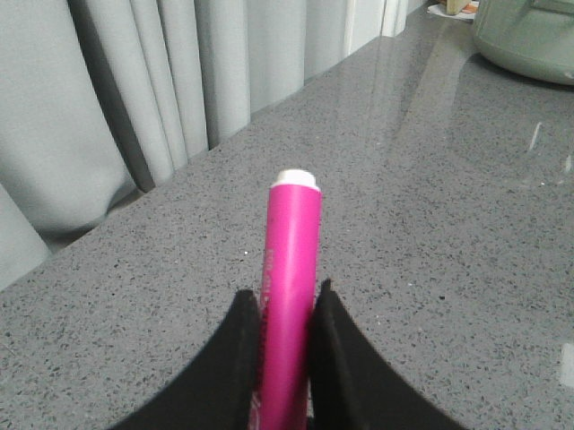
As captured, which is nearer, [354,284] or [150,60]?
[354,284]

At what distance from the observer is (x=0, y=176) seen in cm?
30.6

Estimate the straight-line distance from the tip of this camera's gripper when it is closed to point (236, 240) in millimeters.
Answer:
232

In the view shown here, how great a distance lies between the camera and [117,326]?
281 mm

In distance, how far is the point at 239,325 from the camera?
0.091 meters

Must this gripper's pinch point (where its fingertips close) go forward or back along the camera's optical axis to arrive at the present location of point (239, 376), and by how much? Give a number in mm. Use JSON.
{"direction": "back", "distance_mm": 42}

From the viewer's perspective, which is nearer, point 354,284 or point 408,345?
point 408,345

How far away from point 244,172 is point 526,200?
0.252m

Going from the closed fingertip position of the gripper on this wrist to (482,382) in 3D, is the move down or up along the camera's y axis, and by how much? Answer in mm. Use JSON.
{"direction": "down", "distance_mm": 73}

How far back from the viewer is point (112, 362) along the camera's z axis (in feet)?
0.856

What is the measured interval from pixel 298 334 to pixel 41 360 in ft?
0.735

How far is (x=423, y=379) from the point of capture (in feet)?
0.836

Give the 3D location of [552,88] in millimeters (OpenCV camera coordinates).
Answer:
(338, -139, 571)

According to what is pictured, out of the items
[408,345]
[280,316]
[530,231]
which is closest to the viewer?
[280,316]

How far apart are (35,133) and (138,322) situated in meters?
0.163

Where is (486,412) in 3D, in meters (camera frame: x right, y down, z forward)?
(0.107, 0.116, 0.240)

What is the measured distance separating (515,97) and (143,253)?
475 mm

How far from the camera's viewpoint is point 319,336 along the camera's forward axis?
0.093m

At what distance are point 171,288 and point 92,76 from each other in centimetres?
19.1

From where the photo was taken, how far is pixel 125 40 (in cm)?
34.1

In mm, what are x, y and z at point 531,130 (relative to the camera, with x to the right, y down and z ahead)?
(266, -73, 486)

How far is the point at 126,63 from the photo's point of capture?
352 mm

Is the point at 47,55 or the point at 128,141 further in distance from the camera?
the point at 128,141

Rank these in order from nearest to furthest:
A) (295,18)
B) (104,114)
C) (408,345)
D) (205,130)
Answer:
(408,345) → (104,114) → (205,130) → (295,18)

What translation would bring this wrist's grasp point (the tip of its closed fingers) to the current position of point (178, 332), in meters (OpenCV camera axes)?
(-0.068, 0.052, 0.161)

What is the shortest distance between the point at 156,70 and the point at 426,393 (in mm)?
315

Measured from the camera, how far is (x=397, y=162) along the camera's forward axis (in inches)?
17.11
